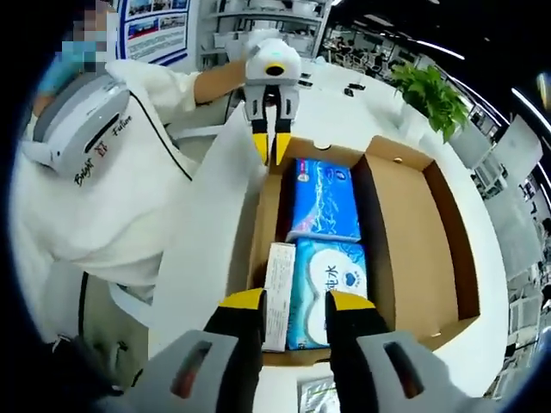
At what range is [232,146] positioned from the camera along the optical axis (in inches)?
14.33

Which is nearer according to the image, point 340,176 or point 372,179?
point 372,179

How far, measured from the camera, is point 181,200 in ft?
0.90

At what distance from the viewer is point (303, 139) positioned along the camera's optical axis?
268 mm

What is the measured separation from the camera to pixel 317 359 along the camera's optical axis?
0.12 meters

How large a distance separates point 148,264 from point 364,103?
37.31 inches

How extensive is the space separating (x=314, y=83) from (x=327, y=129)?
46.0cm

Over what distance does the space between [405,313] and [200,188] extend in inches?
14.13

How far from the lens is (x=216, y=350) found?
4.8cm

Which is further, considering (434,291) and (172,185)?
(172,185)

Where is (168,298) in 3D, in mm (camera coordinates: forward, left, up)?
(188, 171, -125)

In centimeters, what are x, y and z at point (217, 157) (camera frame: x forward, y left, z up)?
(33.9, 14.9, 10.7)

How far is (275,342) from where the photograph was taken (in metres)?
0.14

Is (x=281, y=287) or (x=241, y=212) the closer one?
(x=281, y=287)

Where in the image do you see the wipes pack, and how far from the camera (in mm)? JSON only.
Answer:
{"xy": [331, 284], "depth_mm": 182}

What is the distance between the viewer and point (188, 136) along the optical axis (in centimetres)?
48.8

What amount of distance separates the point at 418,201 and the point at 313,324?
24.4 centimetres

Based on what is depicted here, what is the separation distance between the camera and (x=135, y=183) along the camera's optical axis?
220mm

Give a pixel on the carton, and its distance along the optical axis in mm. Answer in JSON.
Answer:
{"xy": [280, 292], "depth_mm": 165}
